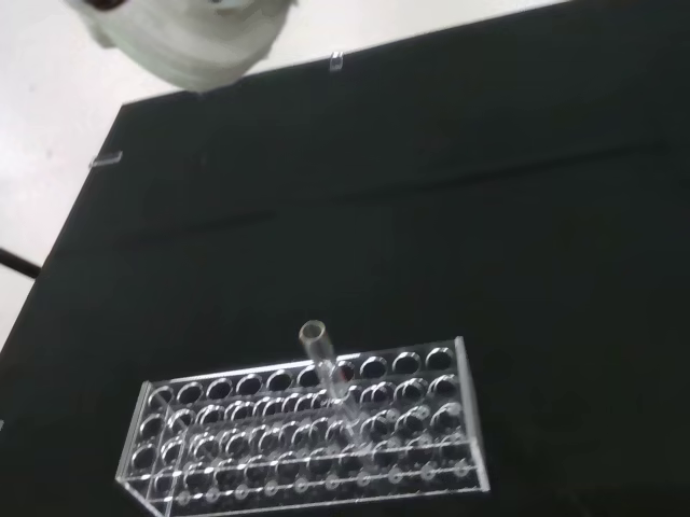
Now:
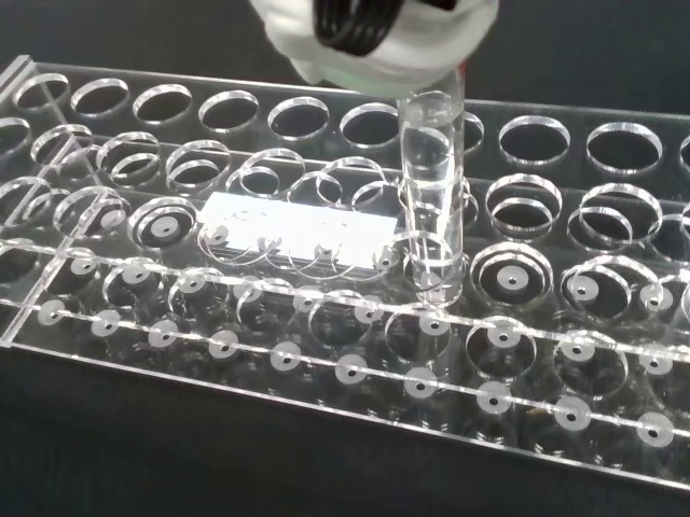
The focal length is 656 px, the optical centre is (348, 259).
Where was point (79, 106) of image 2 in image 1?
[180, 400]
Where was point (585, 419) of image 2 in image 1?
[433, 474]
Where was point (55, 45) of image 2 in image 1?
[123, 346]
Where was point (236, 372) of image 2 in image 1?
[279, 500]
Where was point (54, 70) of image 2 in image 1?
[163, 385]
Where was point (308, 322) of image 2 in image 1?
[307, 466]
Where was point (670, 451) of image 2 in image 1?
[468, 477]
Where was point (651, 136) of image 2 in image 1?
[416, 356]
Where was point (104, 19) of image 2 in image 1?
[145, 322]
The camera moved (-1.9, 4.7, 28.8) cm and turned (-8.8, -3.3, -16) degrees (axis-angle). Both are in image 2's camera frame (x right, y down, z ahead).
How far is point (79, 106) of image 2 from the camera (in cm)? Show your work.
Match in image 1: (180, 400)
Lens distortion: small
With the camera's turn undone = (180, 400) rotated by (8.8, 3.3, 16) degrees = (204, 252)
Disparity in y = 252 − 106 = 146 px
Pixels from centre = 252 − 259 = -7 px
Depth = (focal length × move down − pixels from centre × move ahead) / disparity = (656 × 4.7 − (-7) × 28.8) / 146 = (3083.2 − (-201.6)) / 146 = 3284.8 / 146 = 22.5 cm
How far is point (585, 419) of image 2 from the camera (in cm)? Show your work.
Match in image 1: (433, 474)
Lens distortion: small
With the camera's turn undone = (433, 474) rotated by (8.8, 3.3, 16) degrees = (420, 389)
Disparity in x = 420 − 585 = -165 px
Pixels from centre = 420 − 348 = 72 px
Depth = (focal length × move right − pixels from centre × move ahead) / disparity = (656 × (-1.9) − 72 × 28.8) / (-165) = (-1246.4 − 2073.6) / (-165) = -3320 / (-165) = 20.1 cm
